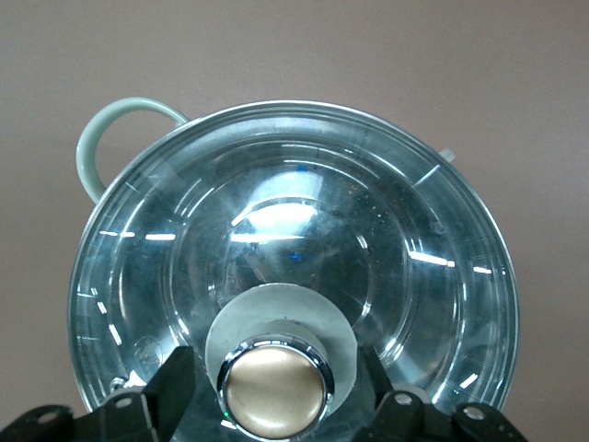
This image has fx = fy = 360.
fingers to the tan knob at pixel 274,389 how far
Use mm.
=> The fingertips are 28mm from the tan knob at pixel 274,389.
